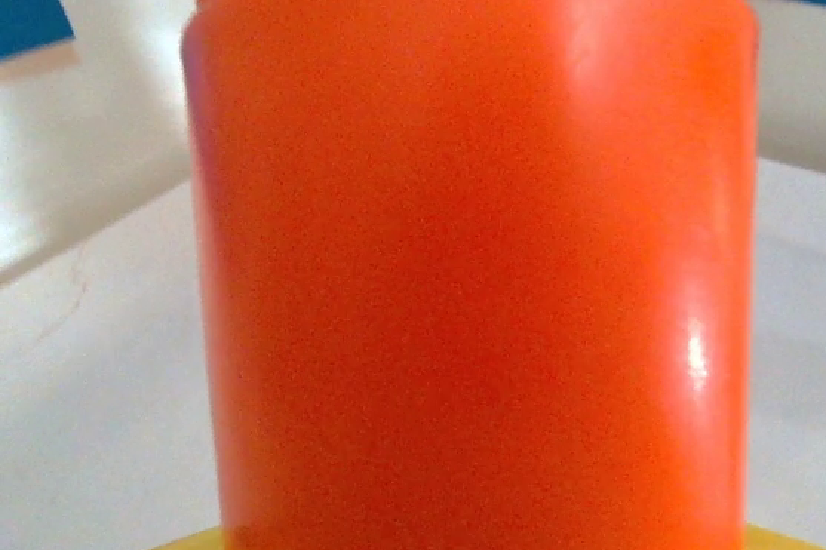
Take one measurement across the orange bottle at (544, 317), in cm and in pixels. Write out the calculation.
Real size ≈ 5.1 cm
Edge pixels: (206, 317), (748, 317)
Size in pixels = 748 - 206 = 542 px
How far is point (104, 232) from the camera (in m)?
0.462
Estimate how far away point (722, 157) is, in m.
0.051
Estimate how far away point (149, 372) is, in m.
0.362
